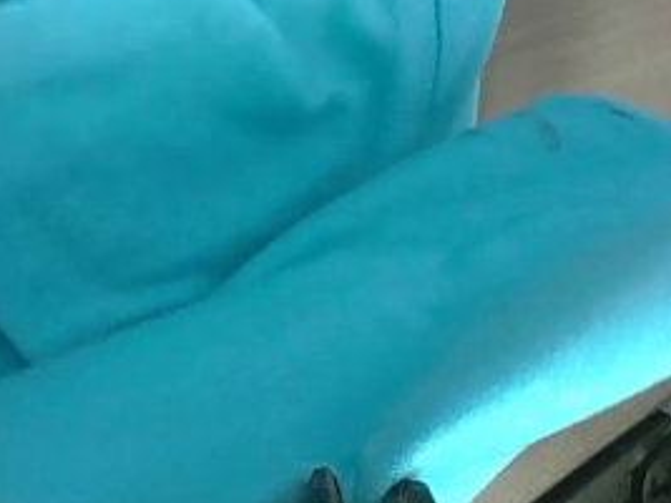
**Question:** What's the distance to the point at 508,232 from the camera position, in mm? Return JSON.
**Answer:** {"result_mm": 253}

**Question:** Give the 3D distance separating the point at 508,232 and the point at 403,235. In mm, please. Return JSON.
**Answer:** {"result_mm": 28}

**Question:** Can you estimate how far the point at 134,358 is from the point at 28,370, in mm? Return JSON.
**Answer:** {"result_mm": 25}

**Question:** Which one is closer to the lens, the point at 388,49 or the point at 556,474, in this image? Return JSON.
**Answer:** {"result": "point at 388,49"}

**Question:** distance from camera to the point at 28,370, in mm? Return JSON.
**Answer:** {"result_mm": 229}

